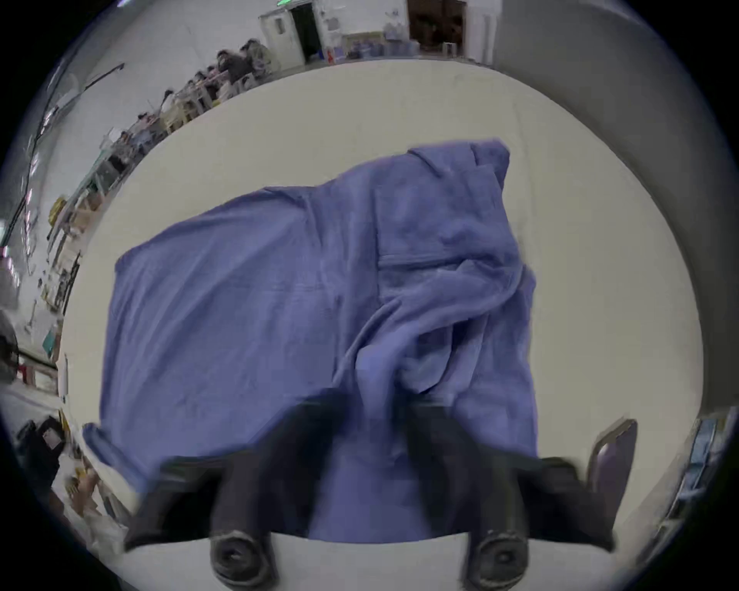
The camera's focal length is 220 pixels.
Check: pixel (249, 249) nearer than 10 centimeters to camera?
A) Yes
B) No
B
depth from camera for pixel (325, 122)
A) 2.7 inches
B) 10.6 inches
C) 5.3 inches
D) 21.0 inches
B
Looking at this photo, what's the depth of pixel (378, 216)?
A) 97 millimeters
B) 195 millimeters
B
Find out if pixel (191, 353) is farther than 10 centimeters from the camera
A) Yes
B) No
A
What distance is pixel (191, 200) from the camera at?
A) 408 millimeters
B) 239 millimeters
B
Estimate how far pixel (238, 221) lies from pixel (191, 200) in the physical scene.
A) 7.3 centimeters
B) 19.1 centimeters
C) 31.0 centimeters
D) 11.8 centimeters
D
